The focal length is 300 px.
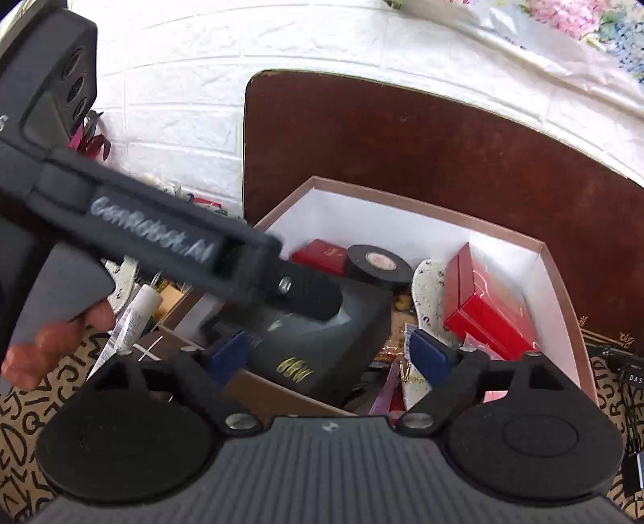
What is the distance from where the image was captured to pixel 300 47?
12.16 inches

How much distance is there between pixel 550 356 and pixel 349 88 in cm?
35.6

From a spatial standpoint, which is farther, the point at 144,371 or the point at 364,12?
the point at 364,12

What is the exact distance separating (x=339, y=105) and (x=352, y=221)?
144 mm

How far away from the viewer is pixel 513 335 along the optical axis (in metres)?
0.224

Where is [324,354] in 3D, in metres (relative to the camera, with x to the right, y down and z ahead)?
(-0.004, 0.056, 0.178)

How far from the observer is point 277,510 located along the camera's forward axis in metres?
0.034

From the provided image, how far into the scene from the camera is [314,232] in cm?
39.9

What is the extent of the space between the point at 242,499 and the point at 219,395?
0.034 m

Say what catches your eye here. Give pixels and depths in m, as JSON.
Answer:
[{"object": "dark brown board", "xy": [403, 141], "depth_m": 0.319}, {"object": "container", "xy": [560, 282], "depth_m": 0.244}]

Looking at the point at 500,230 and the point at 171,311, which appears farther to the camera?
the point at 500,230

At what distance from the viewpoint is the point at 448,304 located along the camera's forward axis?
26.1 centimetres

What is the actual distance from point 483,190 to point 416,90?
0.446 ft

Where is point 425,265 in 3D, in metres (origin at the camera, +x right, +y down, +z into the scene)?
(0.113, 0.002, 0.351)

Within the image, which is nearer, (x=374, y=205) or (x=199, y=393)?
(x=199, y=393)

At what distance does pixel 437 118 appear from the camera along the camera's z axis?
0.290m

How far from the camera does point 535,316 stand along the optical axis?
27.5 cm

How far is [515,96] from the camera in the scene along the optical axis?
257mm
